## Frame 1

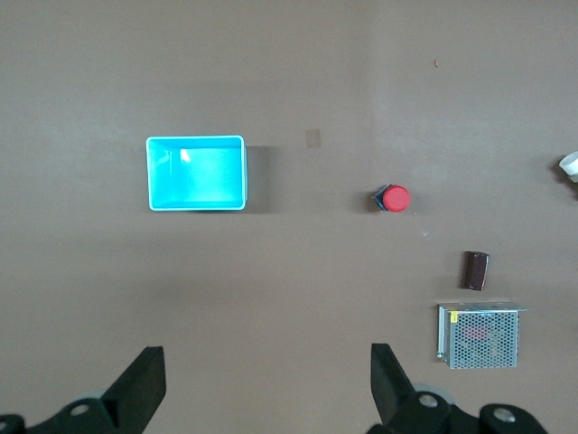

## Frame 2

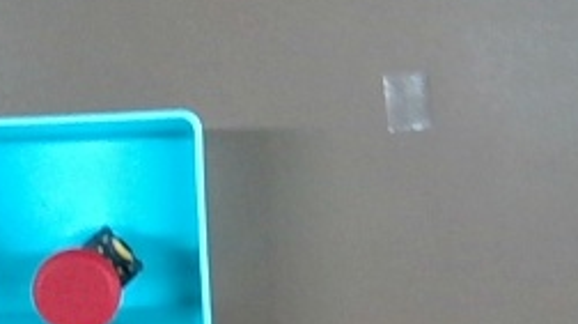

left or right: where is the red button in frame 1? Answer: right
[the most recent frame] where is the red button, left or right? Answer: left
